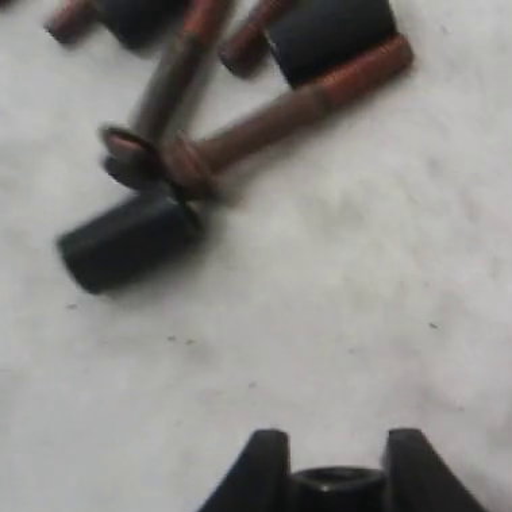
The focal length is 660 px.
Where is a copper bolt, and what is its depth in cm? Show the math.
Position in the image: (192, 162)
Edge pixels: (169, 178), (408, 67)
Size in the image = sqrt((408 - 169)**2 + (178 - 67)**2) = 264 px
Physical size ~ 7.3 cm
Depth = focal length * physical size / size in the image = 660 * 7.3 / 264 = 18.2 cm
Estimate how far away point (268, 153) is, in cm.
18.7
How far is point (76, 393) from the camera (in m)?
0.172
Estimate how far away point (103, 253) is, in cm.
17.0
